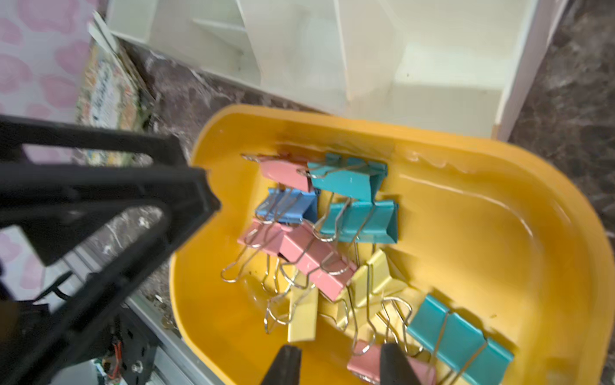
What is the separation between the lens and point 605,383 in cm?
12.7

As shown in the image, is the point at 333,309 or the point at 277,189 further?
the point at 277,189

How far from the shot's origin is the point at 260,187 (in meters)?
0.264

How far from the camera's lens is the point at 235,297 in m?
0.253

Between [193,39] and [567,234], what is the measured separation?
28.1cm

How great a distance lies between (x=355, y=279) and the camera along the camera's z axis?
0.196 m

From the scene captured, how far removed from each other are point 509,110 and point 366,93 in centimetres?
8.2

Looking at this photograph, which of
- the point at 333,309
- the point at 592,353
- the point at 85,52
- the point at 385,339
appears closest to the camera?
the point at 592,353

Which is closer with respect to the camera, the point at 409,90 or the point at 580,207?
the point at 580,207

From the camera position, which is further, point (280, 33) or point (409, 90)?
point (280, 33)

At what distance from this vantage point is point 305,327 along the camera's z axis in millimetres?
212

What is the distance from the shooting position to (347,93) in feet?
0.555

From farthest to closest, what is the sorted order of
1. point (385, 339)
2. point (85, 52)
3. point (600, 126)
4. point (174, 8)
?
point (85, 52) > point (174, 8) > point (385, 339) > point (600, 126)

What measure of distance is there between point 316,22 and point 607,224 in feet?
0.687

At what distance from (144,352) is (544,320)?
1.333 feet

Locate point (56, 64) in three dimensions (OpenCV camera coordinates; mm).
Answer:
(-443, -212, 567)

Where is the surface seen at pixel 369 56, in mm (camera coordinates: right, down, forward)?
(38, -75, 171)

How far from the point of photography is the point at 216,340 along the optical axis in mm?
216

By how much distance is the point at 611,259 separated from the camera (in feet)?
0.277

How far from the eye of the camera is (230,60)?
283 mm

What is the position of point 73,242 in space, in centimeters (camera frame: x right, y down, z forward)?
(-10.1, 2.1, 13.8)

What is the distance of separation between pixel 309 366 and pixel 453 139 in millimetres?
170

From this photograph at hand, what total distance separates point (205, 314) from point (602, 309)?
232mm
